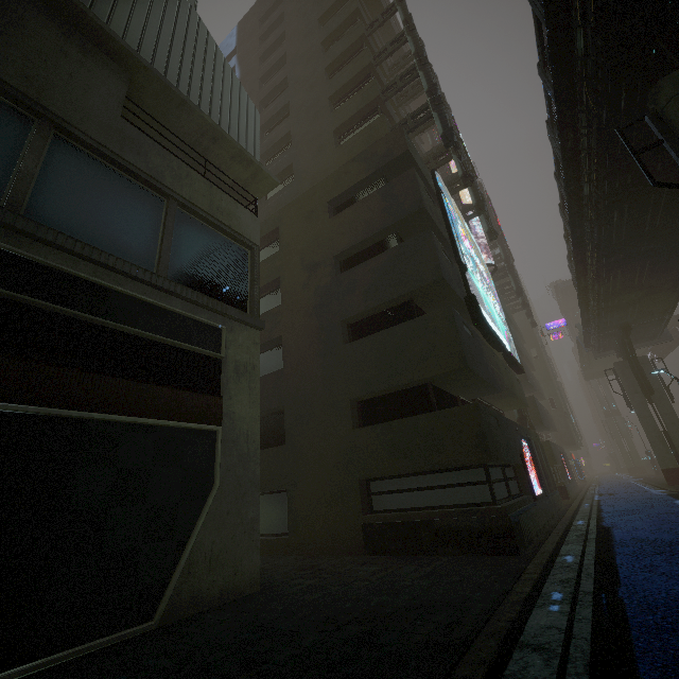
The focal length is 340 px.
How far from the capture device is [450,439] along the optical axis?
916cm

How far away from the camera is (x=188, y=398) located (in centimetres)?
709

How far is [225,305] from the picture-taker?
8641 millimetres

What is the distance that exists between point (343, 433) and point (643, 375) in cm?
2696

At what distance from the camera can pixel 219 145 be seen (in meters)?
10.6

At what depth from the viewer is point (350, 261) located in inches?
549

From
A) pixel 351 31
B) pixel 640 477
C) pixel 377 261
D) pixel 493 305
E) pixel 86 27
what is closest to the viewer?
pixel 86 27

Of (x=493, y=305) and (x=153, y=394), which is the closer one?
(x=153, y=394)

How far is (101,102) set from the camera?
769cm

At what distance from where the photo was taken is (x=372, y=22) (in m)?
20.4

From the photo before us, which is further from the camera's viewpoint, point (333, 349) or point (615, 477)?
point (615, 477)

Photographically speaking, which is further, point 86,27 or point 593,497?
point 593,497

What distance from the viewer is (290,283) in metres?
15.0

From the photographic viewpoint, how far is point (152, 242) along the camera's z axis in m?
7.85

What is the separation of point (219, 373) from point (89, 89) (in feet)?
22.8

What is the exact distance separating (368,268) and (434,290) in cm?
263

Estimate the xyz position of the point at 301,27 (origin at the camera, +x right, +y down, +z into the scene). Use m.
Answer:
(-2.77, -23.01, 25.00)

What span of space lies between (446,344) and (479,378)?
5.74 ft

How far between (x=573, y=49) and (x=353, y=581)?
14193 mm

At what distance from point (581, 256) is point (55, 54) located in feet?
71.1

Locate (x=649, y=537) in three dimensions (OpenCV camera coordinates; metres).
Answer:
(7.56, 4.82, 8.27)

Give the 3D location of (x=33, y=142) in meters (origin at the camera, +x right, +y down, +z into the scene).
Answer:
(-5.68, -3.65, 6.30)

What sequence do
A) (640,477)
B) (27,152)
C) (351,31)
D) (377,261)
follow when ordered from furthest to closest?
(640,477)
(351,31)
(377,261)
(27,152)
